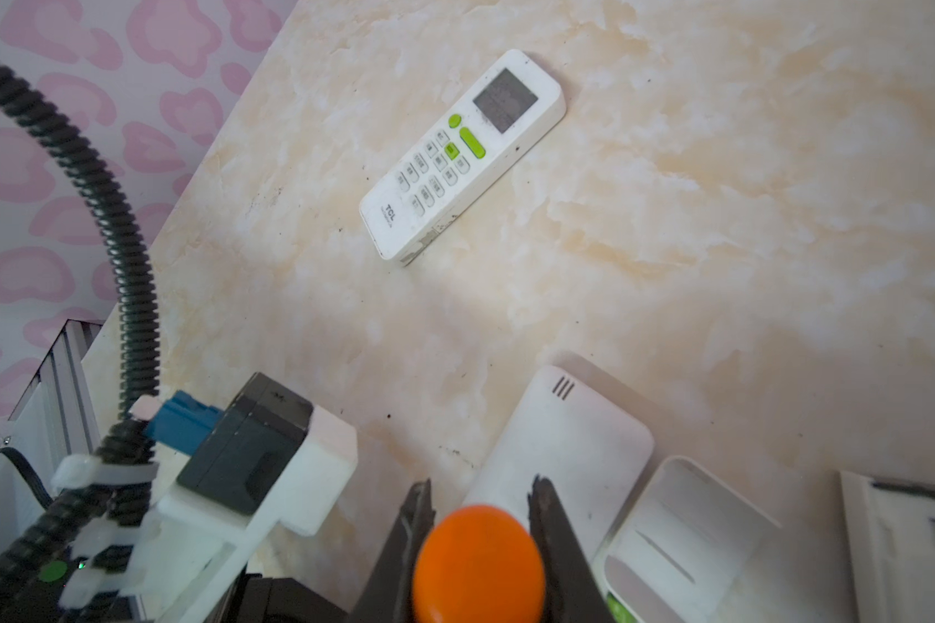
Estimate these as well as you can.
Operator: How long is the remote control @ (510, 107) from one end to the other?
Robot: about 138 mm
